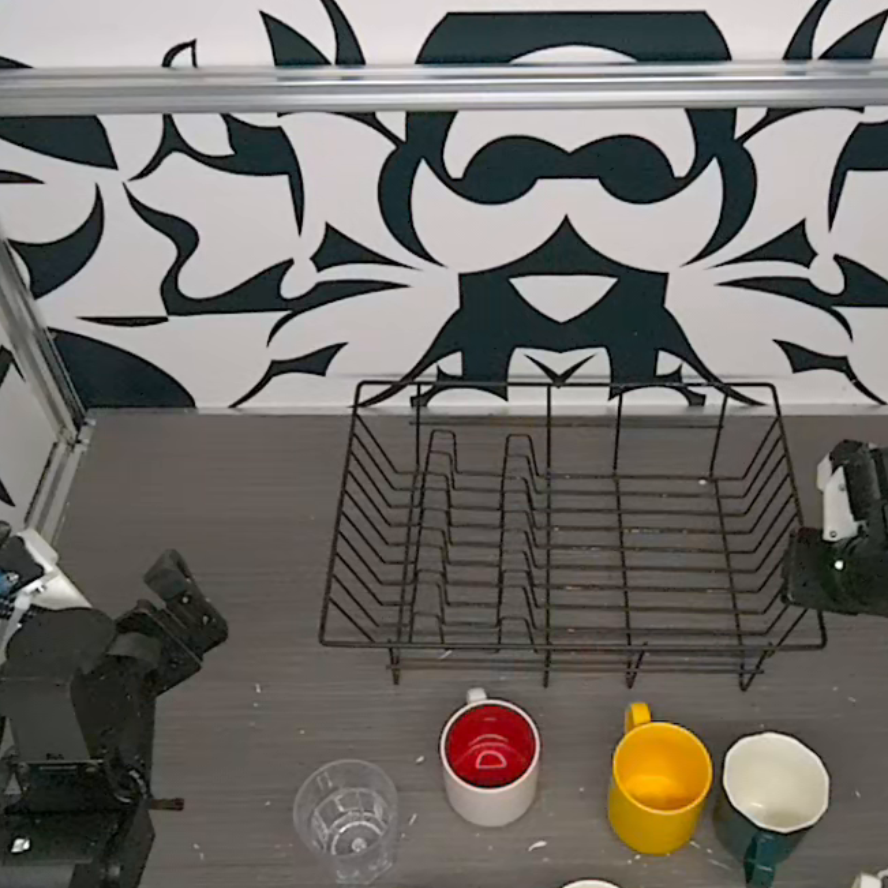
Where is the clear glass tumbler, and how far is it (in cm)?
(345, 816), 91.0 cm
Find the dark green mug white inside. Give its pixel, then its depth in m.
(778, 782), 0.854 m
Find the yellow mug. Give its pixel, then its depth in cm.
(660, 778), 91.4 cm
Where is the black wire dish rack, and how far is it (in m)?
(547, 521), 1.103 m
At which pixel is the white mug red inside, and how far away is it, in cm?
(489, 749), 93.7 cm
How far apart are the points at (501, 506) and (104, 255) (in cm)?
50.7
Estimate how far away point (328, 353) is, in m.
1.226
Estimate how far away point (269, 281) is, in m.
1.142
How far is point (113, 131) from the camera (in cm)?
100.7
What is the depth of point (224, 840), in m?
0.908
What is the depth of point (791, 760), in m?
0.840
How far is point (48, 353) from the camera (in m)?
1.188
